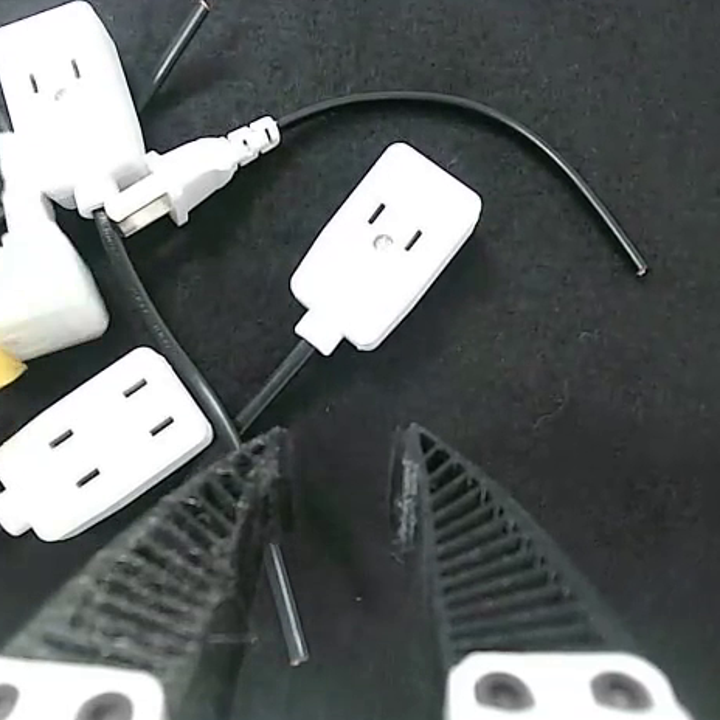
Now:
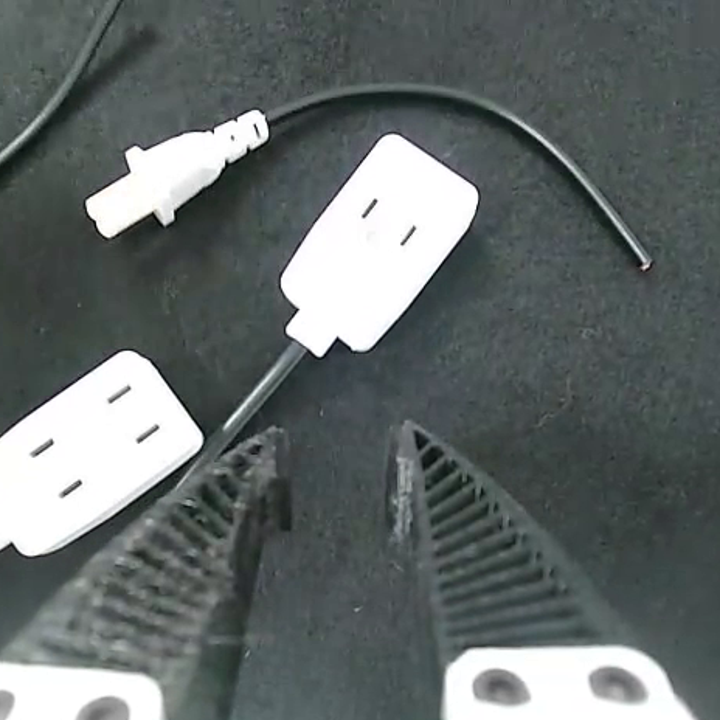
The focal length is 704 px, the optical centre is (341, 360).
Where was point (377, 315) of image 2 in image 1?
[382, 316]
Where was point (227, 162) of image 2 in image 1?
[239, 165]
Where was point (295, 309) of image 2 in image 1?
[304, 309]
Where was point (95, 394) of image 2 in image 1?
[112, 388]
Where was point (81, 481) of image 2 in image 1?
[98, 471]
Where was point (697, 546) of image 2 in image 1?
[686, 544]
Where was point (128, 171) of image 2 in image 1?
[147, 174]
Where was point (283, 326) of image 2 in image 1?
[292, 325]
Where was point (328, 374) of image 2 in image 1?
[334, 373]
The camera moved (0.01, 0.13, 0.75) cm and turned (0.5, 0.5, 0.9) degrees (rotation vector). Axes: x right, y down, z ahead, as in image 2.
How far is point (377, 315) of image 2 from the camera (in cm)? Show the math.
In image 1: (382, 316)
Lens distortion: small
Without the rotation = (382, 316) rotated by (-0.5, -0.5, -0.9) degrees = (375, 322)
Parallax in y = 322 − 315 = 7 px, too small to triangulate
Depth ≈ 17.1 cm
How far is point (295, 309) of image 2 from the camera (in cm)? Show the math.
In image 1: (304, 309)
Lens distortion: small
Without the rotation = (304, 309) rotated by (-0.5, -0.5, -0.9) degrees = (297, 316)
Parallax in y = 316 − 309 = 7 px, too small to triangulate
Depth ≈ 19.0 cm
